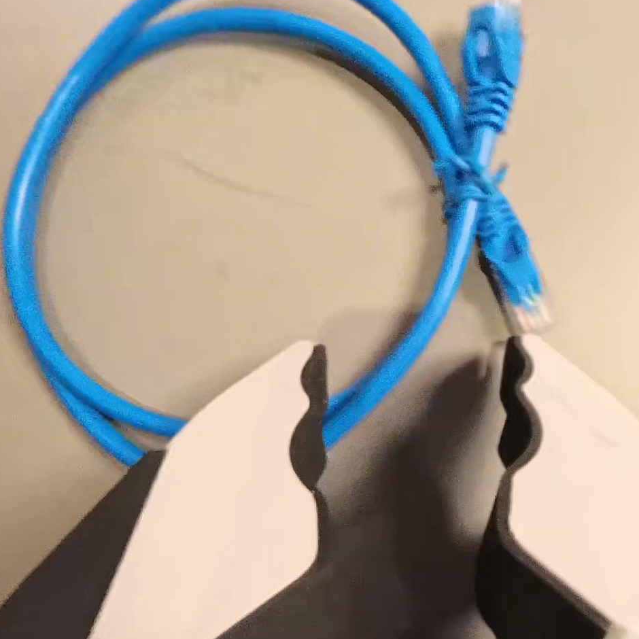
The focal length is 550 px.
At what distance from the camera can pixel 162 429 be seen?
0.17 meters

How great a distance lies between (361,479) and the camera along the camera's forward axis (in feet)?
0.50

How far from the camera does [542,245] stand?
15.1cm

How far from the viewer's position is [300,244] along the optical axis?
6.78 inches

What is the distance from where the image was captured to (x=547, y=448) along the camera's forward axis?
0.277 ft

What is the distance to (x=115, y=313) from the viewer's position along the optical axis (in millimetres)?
186

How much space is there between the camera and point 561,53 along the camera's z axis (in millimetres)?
159
